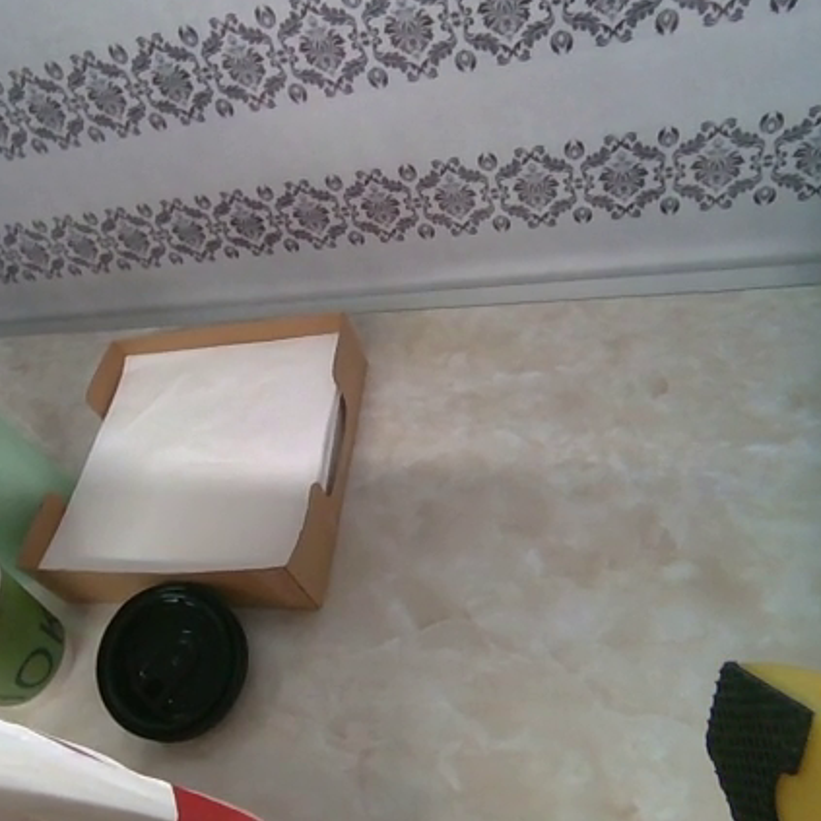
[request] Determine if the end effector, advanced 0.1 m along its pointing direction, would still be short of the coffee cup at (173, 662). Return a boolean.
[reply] true
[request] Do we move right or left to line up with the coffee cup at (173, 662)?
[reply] From what I can see, left.
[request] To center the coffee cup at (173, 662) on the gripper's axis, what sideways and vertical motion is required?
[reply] It's 0.103 m to the left and 0.270 m down.
